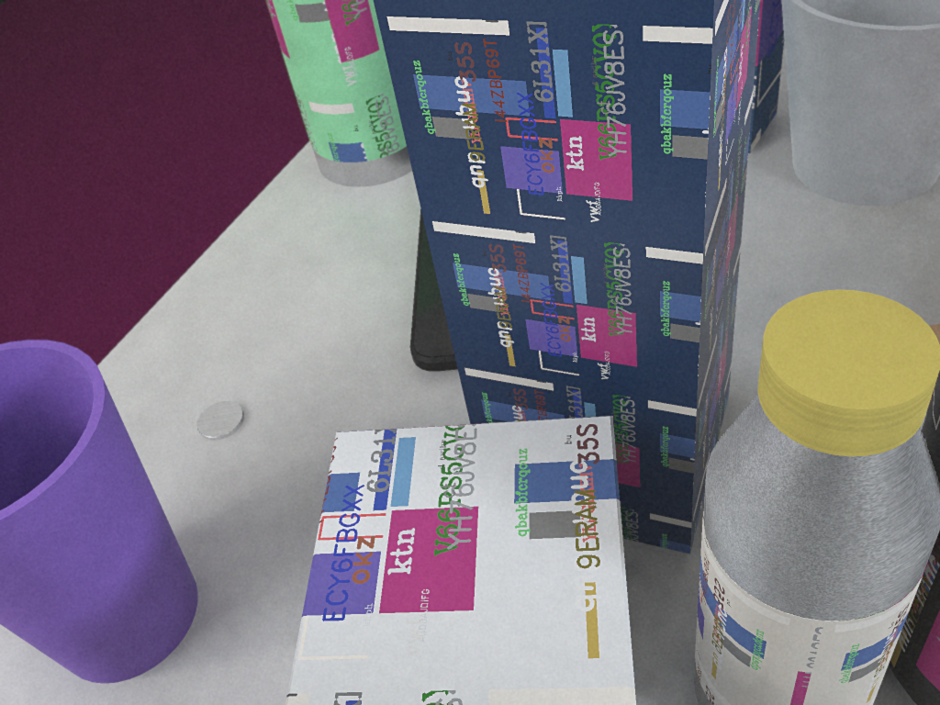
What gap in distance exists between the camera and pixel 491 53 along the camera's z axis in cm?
19.1

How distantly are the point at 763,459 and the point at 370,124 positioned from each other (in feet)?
1.036

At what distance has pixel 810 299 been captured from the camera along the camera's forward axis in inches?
6.91

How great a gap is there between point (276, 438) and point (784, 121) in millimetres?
291

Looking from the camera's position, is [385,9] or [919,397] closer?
[919,397]

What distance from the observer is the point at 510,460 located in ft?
0.789

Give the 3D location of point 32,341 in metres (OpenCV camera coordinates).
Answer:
(-0.127, -0.003, 0.267)

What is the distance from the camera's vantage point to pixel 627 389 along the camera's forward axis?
25.1 centimetres

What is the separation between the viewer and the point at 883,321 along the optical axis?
0.554 feet

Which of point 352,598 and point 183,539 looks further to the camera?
point 183,539

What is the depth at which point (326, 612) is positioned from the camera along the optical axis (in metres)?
0.217

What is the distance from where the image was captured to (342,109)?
0.440m

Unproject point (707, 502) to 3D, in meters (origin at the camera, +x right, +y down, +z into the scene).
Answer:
(0.051, 0.033, 0.200)

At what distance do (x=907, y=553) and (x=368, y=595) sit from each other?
118mm

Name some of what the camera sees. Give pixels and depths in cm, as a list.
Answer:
- bottle (819, 508): 17.4 cm
- cup (82, 523): 24.2 cm

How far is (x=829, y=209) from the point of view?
1.334ft

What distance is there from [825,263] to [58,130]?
86.30 inches

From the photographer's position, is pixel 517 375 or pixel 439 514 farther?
pixel 517 375
